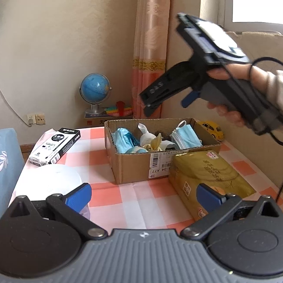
Operator: Distance of the cardboard box at (137, 167) from the lens, in inches?
Robot: Close to 10.9 inches.
Operator: Distance of point (53, 97) from the lens, in inches?
Robot: Close to 43.6 inches.
Operator: Distance of point (130, 110) from the lens, in inches?
Robot: Close to 45.1 inches.
